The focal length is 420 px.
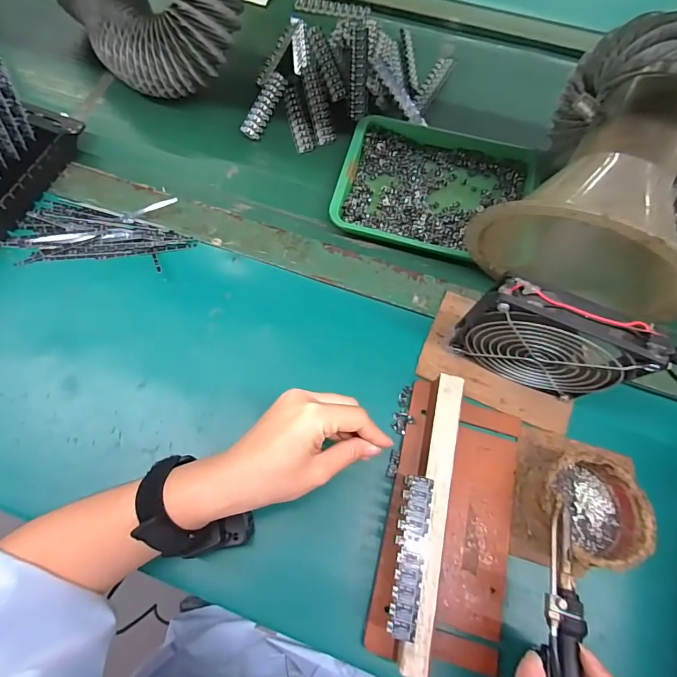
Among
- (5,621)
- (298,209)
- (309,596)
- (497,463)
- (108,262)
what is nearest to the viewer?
(5,621)

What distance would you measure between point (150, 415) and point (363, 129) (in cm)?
40.0

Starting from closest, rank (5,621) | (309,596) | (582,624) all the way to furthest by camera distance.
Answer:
(5,621)
(582,624)
(309,596)

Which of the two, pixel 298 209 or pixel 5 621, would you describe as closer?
pixel 5 621

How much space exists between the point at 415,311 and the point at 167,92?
404mm

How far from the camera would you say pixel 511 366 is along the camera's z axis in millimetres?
387

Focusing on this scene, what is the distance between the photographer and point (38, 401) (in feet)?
1.21

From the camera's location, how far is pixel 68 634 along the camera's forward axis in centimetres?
24.5

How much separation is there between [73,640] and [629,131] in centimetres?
54.4

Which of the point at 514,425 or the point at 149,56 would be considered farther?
the point at 149,56

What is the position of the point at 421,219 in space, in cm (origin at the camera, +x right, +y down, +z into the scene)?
(9.0, -13.2, 46.9)

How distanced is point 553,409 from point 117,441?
405 mm

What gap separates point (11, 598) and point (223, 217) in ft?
1.23

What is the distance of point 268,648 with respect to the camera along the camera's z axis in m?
0.36

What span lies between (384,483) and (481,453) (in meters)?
0.09

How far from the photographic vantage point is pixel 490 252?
420mm

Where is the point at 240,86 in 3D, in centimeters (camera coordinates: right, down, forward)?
(-13.0, -33.0, 53.0)

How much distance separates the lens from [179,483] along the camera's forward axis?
0.904 ft

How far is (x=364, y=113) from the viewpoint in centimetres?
51.6

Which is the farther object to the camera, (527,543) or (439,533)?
(527,543)

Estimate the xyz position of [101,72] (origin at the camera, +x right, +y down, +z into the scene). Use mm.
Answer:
(-324, -363, 536)

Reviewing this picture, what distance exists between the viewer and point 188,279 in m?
0.43

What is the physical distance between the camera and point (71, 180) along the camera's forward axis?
46.4 centimetres
